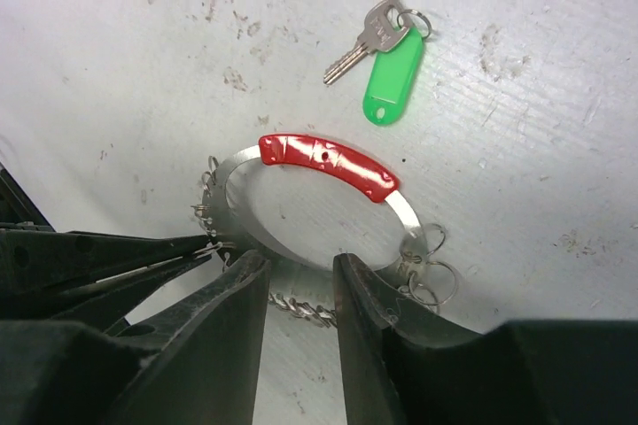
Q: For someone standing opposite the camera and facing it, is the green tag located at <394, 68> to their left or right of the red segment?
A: Left.
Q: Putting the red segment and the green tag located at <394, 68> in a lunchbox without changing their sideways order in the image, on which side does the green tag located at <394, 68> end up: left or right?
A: Right.
